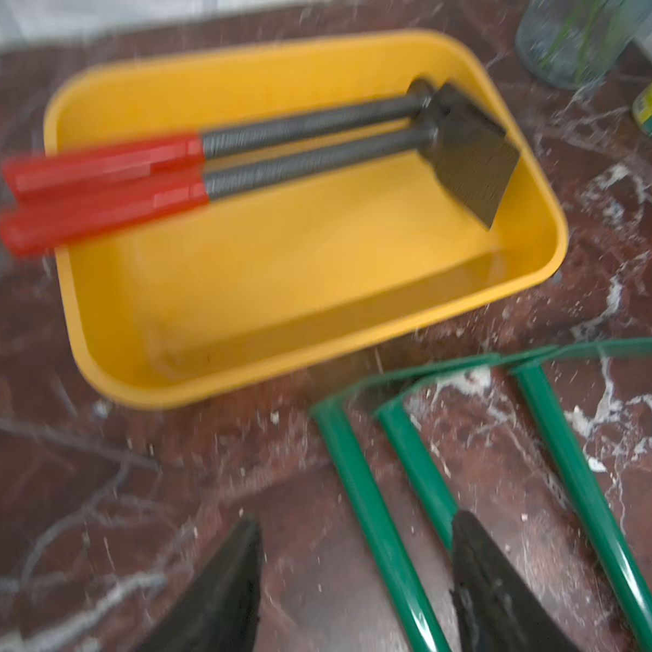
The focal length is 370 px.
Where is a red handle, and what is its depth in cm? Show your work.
Position in the image: (42, 225)
Endpoints: (96, 191), (108, 231)
Size in the image = √((108 - 96)² + (231 - 191)²) = 42 px
Real size ≈ 2.4 cm
Depth = focal length · real size / size in the image = 370 · 2.4 / 42 = 21.1 cm
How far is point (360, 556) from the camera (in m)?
0.259
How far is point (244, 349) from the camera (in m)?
0.290
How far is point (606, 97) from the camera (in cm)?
46.5
